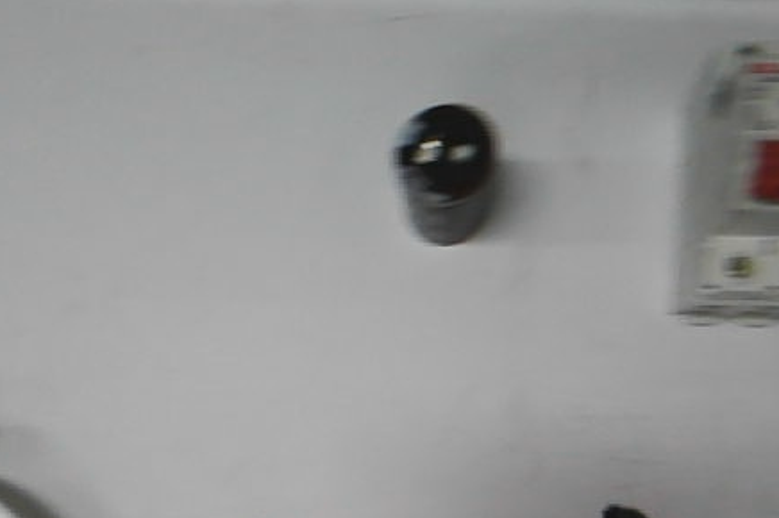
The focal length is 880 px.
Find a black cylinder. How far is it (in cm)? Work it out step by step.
Location: (447, 147)
Edge pixels: (404, 186), (496, 161)
Size in pixels = √((496 - 404)² + (186 - 161)²) = 95 px
True size ≈ 2.8 cm
Depth = focal length · true size / size in pixels = 880 · 2.8 / 95 = 25.9 cm
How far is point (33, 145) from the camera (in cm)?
31.5
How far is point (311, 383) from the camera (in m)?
0.296
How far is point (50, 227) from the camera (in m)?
0.310
